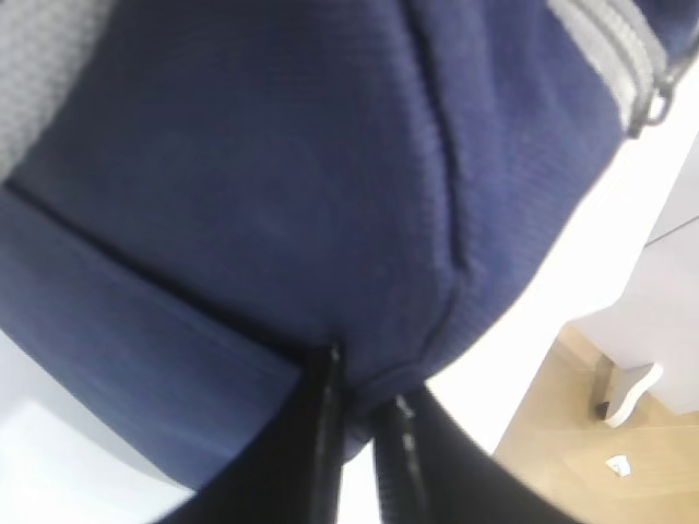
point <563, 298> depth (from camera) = 33.3 cm
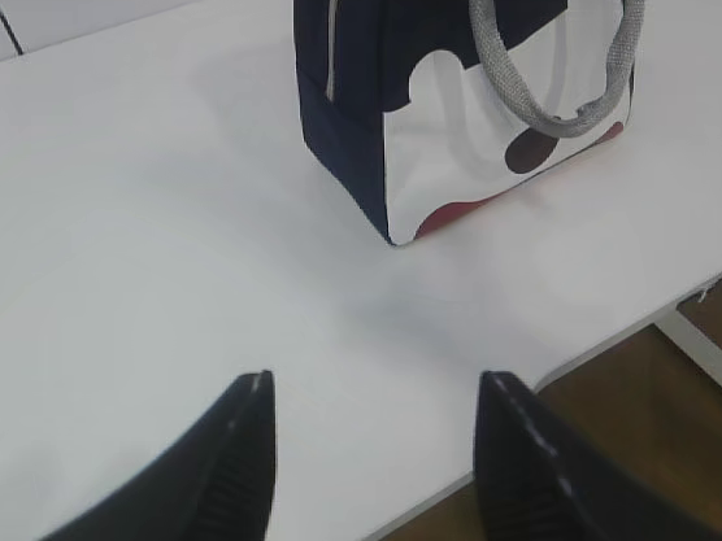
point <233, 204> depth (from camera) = 49.9 cm
